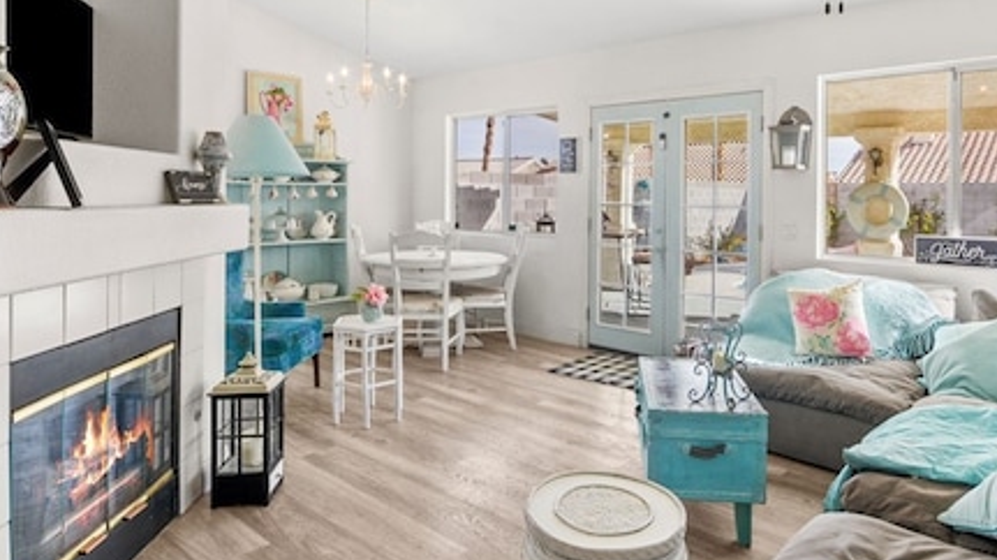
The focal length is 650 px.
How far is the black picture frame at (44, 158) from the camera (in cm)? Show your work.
Edge pixels: (40, 119), (78, 207)
True span ≈ 24.4 cm
Apparent span = sqrt((78 - 40)^2 + (207 - 119)^2) = 96 px
Distance = focal length * true span / apparent span = 650 * 24.4 / 96 = 165.2 cm
